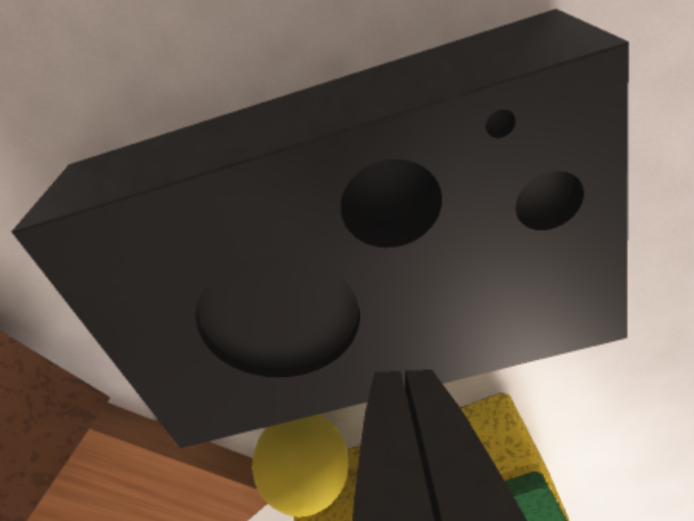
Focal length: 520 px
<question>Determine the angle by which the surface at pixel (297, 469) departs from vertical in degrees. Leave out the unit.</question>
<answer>41</answer>
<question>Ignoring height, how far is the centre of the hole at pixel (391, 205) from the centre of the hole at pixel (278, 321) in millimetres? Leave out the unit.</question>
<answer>43</answer>
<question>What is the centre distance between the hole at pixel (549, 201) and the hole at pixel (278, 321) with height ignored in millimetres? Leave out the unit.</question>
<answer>71</answer>
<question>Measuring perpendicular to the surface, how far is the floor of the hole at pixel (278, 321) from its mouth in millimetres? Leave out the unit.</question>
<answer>3</answer>
